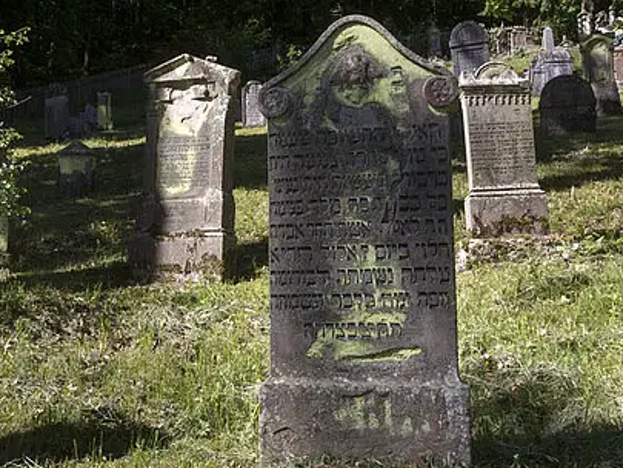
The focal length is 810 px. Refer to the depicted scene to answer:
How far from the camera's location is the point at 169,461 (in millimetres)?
4374

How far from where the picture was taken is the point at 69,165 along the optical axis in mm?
13521

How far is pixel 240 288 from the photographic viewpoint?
8339 mm

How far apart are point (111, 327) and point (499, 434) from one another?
11.8ft

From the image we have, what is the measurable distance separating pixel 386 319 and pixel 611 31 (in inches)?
1261

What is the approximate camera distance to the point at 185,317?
23.8 feet

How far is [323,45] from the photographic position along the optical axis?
4627 millimetres

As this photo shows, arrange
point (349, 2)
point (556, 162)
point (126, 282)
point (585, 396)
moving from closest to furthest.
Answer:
1. point (585, 396)
2. point (126, 282)
3. point (556, 162)
4. point (349, 2)

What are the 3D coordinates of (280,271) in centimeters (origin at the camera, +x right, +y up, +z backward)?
(-18, -21, -449)

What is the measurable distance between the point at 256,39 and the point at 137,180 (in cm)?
2140

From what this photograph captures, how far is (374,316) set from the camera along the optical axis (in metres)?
4.35

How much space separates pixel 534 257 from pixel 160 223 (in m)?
4.11

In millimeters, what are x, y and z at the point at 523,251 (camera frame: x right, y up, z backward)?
(2216, -181, -8954)

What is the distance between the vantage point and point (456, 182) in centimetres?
1220

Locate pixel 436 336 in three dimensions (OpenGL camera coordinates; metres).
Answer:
(0.63, -0.52, -4.30)

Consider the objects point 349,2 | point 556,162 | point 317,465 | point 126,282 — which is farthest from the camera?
point 349,2

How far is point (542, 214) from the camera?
32.5 ft

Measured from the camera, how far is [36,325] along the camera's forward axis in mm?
6948

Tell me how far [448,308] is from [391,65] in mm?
1355

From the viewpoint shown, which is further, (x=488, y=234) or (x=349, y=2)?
(x=349, y=2)

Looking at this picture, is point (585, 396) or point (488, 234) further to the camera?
point (488, 234)

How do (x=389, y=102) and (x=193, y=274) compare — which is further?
(x=193, y=274)

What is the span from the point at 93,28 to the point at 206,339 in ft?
109
